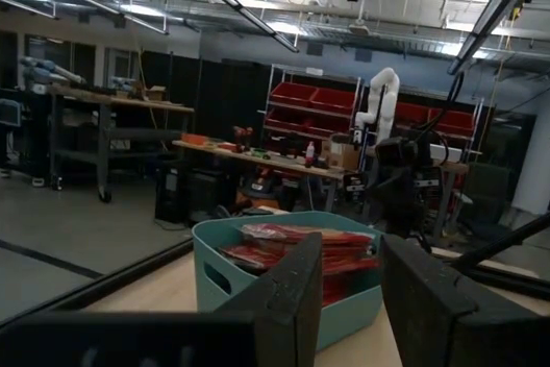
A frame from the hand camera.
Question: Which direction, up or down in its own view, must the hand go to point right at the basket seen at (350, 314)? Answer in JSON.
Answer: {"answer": "down"}

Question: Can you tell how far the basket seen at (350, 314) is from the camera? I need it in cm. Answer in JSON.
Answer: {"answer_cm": 41.5}

